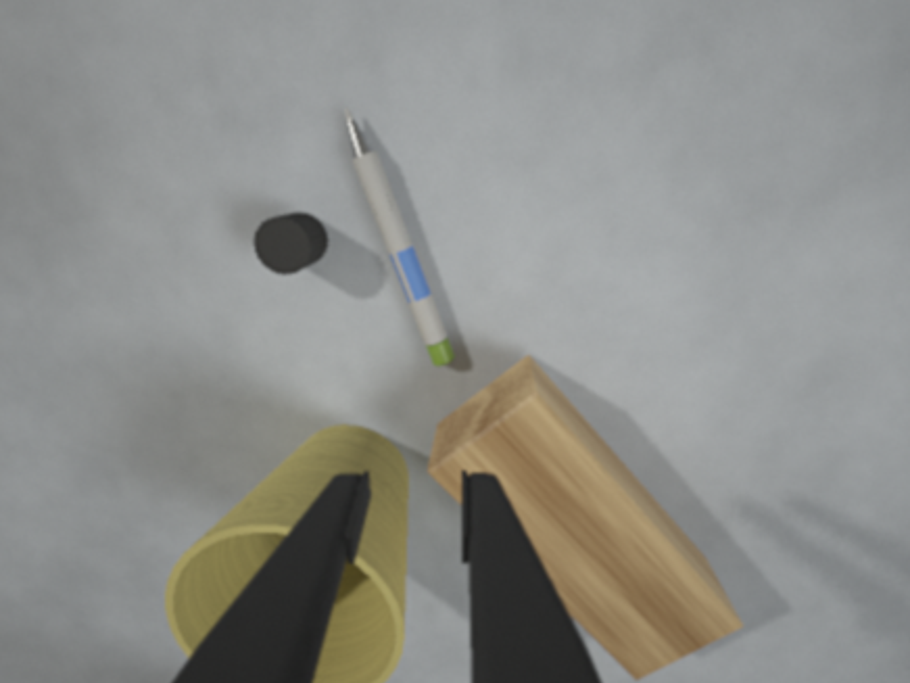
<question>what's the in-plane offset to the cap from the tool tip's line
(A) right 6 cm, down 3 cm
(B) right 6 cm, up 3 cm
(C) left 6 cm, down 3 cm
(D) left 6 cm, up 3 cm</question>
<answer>(D) left 6 cm, up 3 cm</answer>
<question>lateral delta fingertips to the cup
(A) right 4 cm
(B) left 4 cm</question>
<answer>(B) left 4 cm</answer>
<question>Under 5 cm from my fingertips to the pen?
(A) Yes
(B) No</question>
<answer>(B) No</answer>
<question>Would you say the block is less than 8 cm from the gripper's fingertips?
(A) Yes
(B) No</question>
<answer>(B) No</answer>
